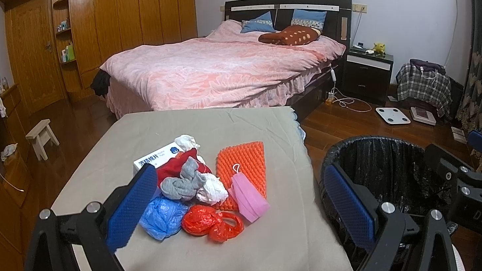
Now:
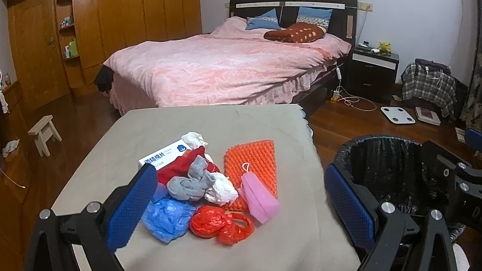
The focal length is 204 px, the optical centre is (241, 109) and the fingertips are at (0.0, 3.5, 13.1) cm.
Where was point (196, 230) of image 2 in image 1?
[188, 228]
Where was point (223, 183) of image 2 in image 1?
[213, 183]
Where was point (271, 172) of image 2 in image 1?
[261, 173]
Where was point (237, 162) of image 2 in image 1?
[228, 163]
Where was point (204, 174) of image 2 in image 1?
[195, 174]
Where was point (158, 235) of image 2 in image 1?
[152, 233]
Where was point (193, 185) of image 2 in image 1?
[184, 185]
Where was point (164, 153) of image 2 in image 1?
[157, 155]
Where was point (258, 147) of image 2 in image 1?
[248, 148]
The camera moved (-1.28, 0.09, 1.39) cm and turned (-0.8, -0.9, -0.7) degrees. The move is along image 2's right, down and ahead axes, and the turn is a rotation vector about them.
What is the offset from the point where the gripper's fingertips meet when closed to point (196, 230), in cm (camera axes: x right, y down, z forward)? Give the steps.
Same point in image 1: (188, 228)
Lens distortion: too large to triangulate
Depth by eye ≈ 23.8 cm
Right of the camera ≈ -6.2 cm
Down from the camera ≈ 16.6 cm
Offset = (right, down, depth) − fingertips = (-6.2, 16.6, 23.8) − (0.0, 3.5, 13.1) = (-6.2, 13.1, 10.7) cm
If I closed now, would that point be between the fingertips? no
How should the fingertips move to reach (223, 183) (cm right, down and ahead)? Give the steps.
Same point in image 1: (213, 183)
Lens distortion: small
Corrected for the turn = (213, 183) rotated by (0.8, 0.9, 0.7) degrees = (216, 179)
Shift in x = 216 − 223 = -7 px, too small to triangulate
Depth by eye ≈ 29.3 cm
Right of the camera ≈ -2.8 cm
Down from the camera ≈ 11.1 cm
Offset = (right, down, depth) − fingertips = (-2.8, 11.1, 29.3) − (0.0, 3.5, 13.1) = (-2.8, 7.6, 16.2) cm
If I closed now, would that point be between the fingertips? no
